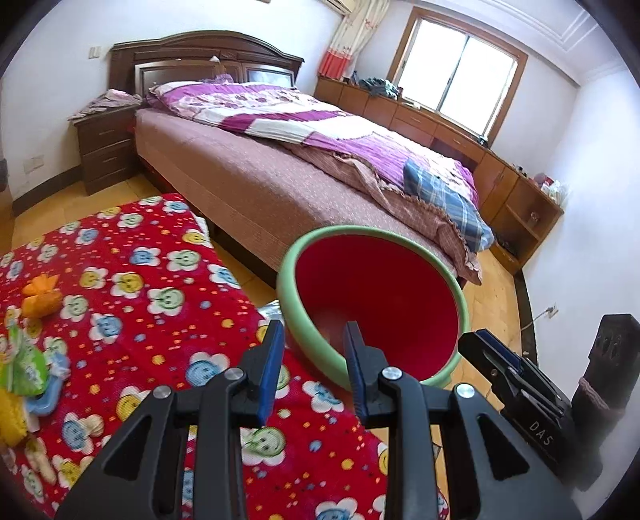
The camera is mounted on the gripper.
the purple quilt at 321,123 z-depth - 49 in
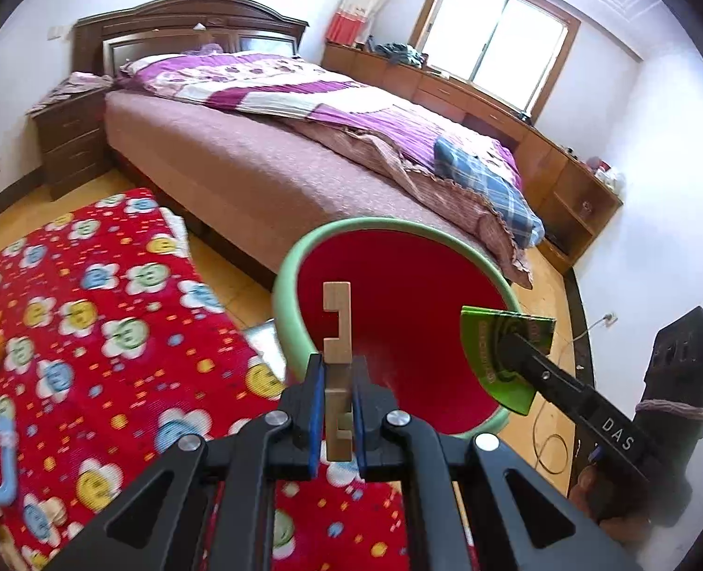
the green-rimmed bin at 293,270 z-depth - 8 in
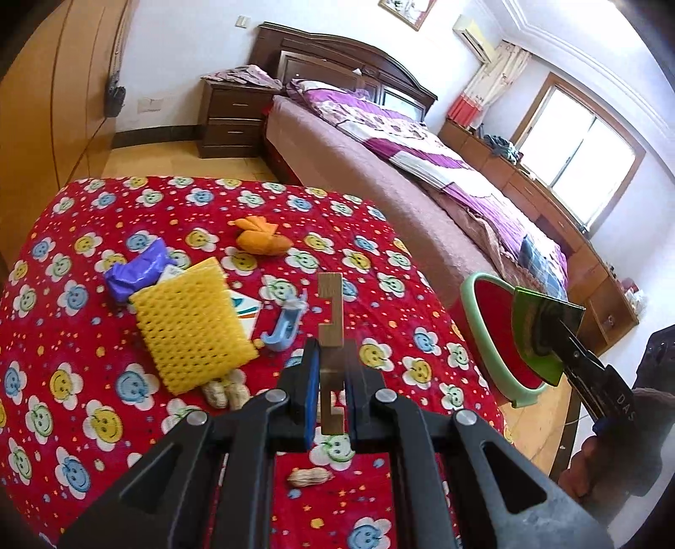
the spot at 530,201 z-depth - 86 in
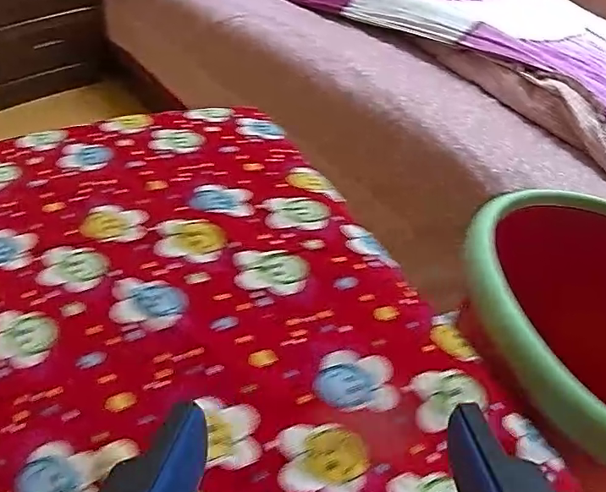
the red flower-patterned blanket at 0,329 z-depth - 10 in
